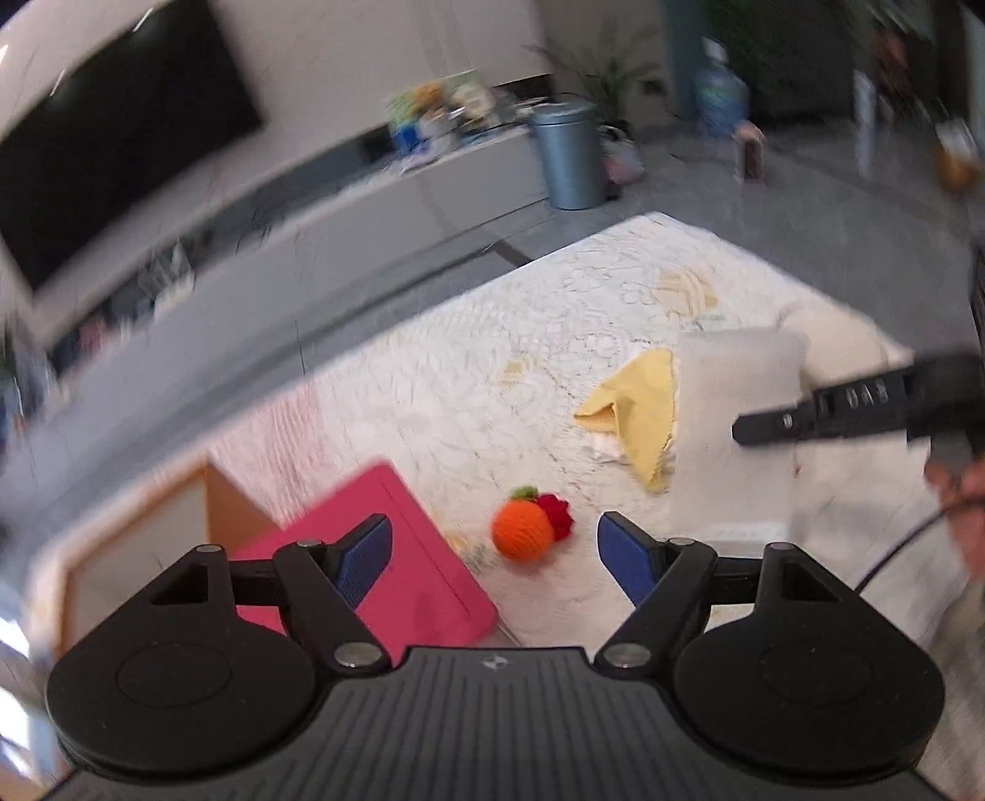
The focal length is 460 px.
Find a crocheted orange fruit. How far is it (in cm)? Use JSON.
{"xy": [521, 527], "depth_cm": 28.4}
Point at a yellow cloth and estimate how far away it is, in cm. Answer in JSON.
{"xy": [631, 404], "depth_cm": 34.2}
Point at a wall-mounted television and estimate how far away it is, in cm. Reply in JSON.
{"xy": [162, 95], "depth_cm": 95.8}
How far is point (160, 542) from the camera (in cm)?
30.4
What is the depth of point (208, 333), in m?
1.449
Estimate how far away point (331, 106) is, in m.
1.366
